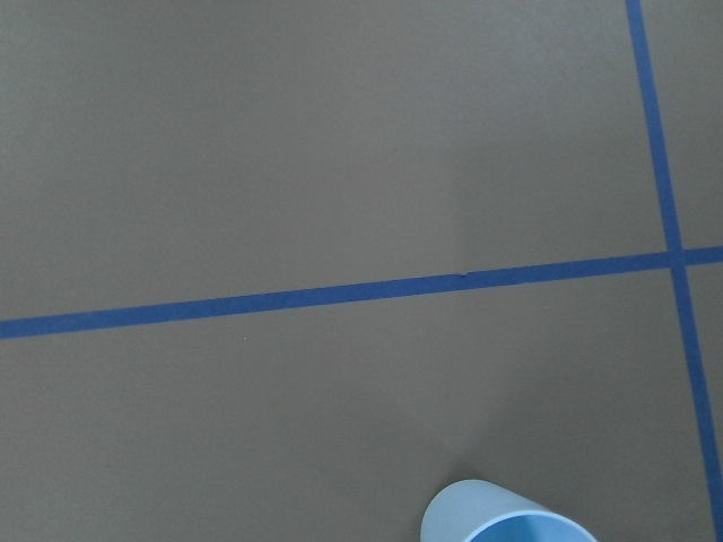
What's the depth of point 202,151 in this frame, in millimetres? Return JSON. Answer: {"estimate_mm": 303}
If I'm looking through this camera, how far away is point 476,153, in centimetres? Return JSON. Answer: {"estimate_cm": 31.7}
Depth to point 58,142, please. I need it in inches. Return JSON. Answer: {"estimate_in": 11.7}
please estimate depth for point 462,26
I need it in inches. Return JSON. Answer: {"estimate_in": 12.8}
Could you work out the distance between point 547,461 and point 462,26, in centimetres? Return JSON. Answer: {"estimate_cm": 26.6}
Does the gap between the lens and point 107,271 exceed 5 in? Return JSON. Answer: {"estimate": true}
